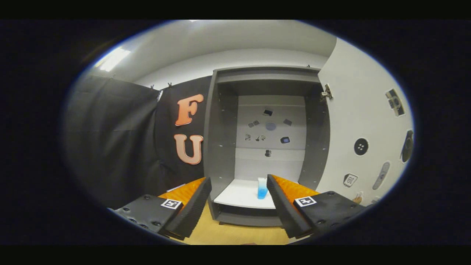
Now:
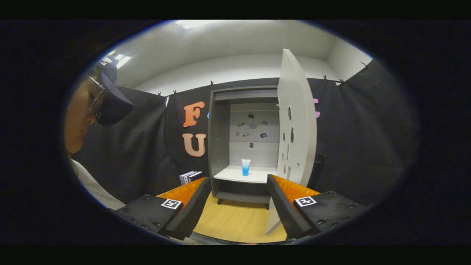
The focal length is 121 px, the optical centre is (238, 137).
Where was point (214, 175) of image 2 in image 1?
[214, 197]
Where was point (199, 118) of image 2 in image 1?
[196, 115]
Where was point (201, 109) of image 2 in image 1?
[198, 103]
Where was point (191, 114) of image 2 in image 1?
[186, 109]
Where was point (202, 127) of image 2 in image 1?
[199, 125]
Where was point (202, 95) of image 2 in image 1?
[200, 88]
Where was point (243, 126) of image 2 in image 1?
[257, 126]
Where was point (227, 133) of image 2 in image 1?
[233, 136]
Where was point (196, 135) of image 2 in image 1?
[191, 137]
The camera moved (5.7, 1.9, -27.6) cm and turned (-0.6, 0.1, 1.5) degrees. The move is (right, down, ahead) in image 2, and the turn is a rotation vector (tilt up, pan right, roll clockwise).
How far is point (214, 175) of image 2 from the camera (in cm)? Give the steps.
In image 1: (214, 197)
Lens distortion: too large to triangulate
Depth by eye ≈ 72.8 cm
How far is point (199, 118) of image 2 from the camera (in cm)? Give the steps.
In image 1: (196, 115)
Lens distortion: small
With the camera's turn undone = (196, 115) rotated by (0.6, -0.1, -1.5) degrees = (195, 115)
Disparity in x = 195 − 199 = -4 px, too small to triangulate
Depth by eye ≈ 118.3 cm
